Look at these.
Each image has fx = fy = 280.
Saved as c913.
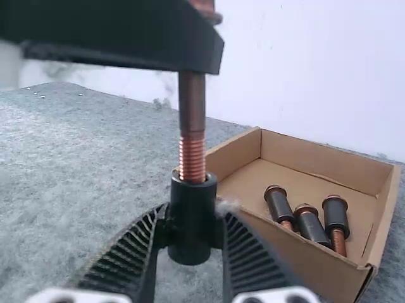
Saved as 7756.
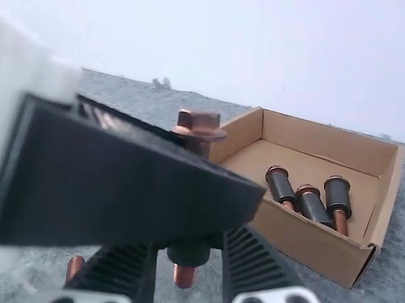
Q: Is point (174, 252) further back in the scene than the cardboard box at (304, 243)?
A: no
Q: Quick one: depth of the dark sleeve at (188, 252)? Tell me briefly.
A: Around 10.6 centimeters.
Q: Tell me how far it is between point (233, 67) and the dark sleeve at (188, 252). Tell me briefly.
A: Approximately 37.9 centimeters.
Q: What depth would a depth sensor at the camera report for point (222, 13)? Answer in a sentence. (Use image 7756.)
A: I'd estimate 41.6 centimeters.
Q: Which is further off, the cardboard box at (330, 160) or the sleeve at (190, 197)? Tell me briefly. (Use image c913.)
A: the cardboard box
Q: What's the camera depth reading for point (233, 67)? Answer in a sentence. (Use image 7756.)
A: It's roughly 44.2 centimeters from the lens.
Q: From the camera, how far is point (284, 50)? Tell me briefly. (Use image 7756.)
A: Approximately 39.6 centimeters.
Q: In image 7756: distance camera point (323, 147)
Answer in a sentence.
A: Point (323, 147) sits about 30.4 centimeters away.
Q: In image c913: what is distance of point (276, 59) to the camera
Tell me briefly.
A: 40.6 centimeters from the camera.
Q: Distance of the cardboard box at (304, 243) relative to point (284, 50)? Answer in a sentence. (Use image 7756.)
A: I'd say 29.7 centimeters.
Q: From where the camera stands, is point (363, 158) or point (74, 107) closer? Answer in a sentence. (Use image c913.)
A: The closer one is point (363, 158).
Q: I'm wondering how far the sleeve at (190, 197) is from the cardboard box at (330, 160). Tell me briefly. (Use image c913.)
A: About 24.1 centimeters, straight-line.
